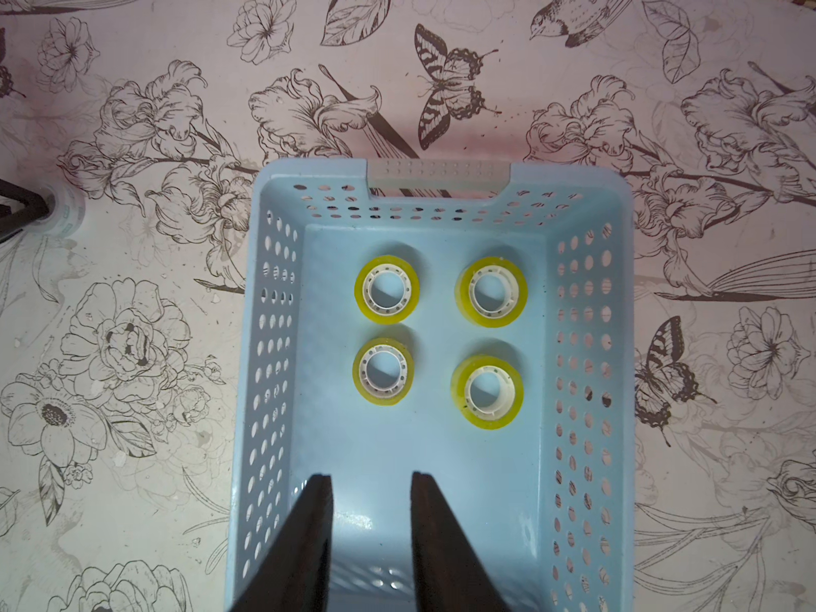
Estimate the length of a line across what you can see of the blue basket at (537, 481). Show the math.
Physical size ≈ 21.2 cm
Opposite edges: (239, 383), (633, 387)
Size in pixels = √((633 - 239)² + (387 - 383)²) = 394 px
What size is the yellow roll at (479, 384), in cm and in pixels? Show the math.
Physical size ≈ 5.2 cm
Opposite edges: (458, 366), (515, 415)
Size in pixels = √((515 - 458)² + (415 - 366)²) = 75 px
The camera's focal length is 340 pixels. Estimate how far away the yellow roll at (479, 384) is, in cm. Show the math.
Distance = focal length · physical size / size in pixels = 340 · 5.2 / 75 = 23.6 cm
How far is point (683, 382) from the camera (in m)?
0.26
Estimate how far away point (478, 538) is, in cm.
26.0
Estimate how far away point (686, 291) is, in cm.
26.0
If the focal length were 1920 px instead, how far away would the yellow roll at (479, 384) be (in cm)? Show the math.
Distance = focal length · physical size / size in pixels = 1920 · 5.2 / 75 = 133.1 cm
